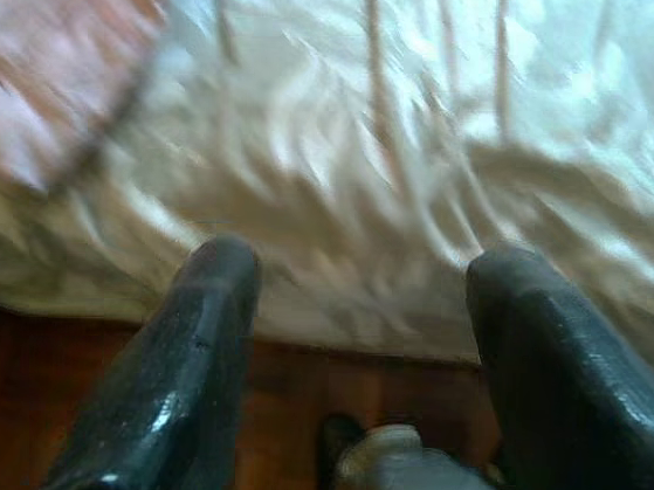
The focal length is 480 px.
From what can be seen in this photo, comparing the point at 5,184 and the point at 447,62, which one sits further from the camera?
the point at 447,62

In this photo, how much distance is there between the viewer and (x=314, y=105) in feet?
0.935

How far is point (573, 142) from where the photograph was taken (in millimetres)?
296

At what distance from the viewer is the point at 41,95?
247mm

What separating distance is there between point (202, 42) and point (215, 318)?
0.881 ft

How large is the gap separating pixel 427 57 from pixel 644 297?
21.2 centimetres

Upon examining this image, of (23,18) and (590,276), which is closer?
(23,18)

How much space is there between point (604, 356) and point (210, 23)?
0.300 m

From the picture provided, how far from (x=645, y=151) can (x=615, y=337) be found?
0.986ft

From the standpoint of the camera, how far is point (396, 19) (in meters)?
0.307

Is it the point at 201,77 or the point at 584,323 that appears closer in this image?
the point at 584,323

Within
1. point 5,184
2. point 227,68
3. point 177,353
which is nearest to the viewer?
point 177,353

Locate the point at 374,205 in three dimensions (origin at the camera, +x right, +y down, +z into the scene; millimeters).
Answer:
(28, -24, 280)

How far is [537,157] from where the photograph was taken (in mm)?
290

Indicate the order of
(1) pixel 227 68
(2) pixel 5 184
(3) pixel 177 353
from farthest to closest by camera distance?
(1) pixel 227 68
(2) pixel 5 184
(3) pixel 177 353

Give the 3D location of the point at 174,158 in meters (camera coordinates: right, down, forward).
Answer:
(-0.090, -0.051, 0.278)

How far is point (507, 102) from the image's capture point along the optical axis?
0.975 feet

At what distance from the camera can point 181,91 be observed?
28.1 centimetres

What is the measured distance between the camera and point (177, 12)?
28.7 centimetres

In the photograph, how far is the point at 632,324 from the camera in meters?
0.321

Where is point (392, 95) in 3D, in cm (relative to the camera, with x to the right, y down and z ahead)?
(4.0, -9.3, 29.1)

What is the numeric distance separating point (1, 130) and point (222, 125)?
0.113m

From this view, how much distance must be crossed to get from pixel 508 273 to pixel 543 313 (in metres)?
0.017
